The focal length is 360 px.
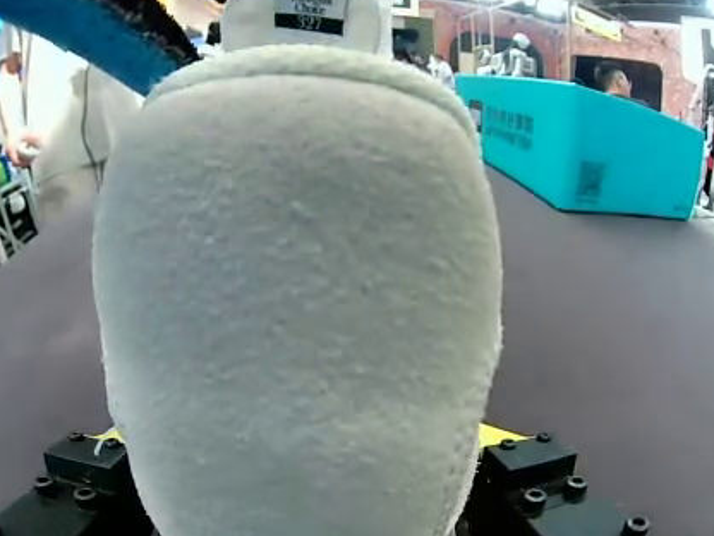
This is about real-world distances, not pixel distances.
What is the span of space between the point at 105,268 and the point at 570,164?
16.22 inches

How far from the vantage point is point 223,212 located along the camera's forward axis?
43mm

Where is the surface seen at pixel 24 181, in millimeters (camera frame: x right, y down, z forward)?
(-1805, -526, 1325)

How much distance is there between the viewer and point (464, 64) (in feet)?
16.61

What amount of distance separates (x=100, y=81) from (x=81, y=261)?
79.0cm

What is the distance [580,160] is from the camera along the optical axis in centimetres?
32.5

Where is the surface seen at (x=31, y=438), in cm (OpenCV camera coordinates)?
(-15.3, 8.1, 10.5)

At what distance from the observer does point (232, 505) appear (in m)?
0.04

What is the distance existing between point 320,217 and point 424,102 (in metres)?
0.02

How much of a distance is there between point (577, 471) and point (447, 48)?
6.33 m

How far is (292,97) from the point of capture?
0.04 metres

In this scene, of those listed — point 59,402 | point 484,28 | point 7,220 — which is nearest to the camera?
point 59,402

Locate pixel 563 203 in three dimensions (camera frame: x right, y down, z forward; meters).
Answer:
(0.232, -0.073, 0.352)

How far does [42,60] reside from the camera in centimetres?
56.3

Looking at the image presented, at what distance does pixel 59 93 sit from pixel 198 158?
3.440ft

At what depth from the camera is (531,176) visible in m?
0.41

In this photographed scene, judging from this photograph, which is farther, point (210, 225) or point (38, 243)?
point (38, 243)

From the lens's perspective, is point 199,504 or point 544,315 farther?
point 544,315

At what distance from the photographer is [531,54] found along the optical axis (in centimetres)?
384.8

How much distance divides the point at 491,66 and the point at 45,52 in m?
5.00

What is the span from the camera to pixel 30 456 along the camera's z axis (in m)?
0.10

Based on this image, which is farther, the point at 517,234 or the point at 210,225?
the point at 517,234

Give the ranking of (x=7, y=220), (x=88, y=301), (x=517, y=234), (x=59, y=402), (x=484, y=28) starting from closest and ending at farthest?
(x=59, y=402)
(x=88, y=301)
(x=517, y=234)
(x=7, y=220)
(x=484, y=28)
